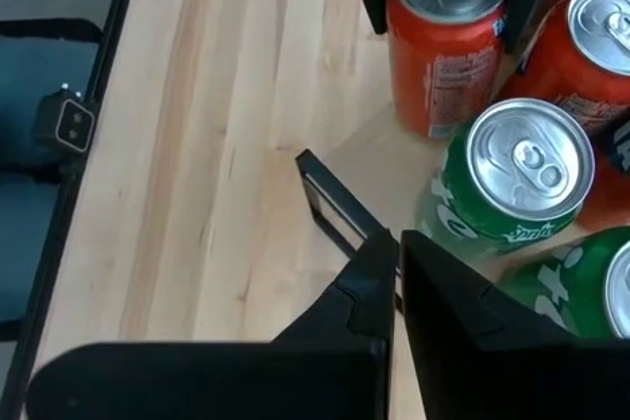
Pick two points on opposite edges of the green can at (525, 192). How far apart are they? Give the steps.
True span ~ 6.0 cm
Opposite edges: (446, 148), (572, 219)
Apparent span = sqrt((572 - 446)**2 + (219 - 148)**2) = 145 px
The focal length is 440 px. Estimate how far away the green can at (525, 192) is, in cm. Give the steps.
Depth = focal length * true span / apparent span = 440 * 6.0 / 145 = 18.2 cm
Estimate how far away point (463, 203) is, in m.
0.190
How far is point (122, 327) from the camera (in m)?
0.412
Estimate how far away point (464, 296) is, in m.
0.071
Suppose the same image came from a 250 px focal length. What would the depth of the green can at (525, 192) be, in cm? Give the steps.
Depth = focal length * true span / apparent span = 250 * 6.0 / 145 = 10.3 cm
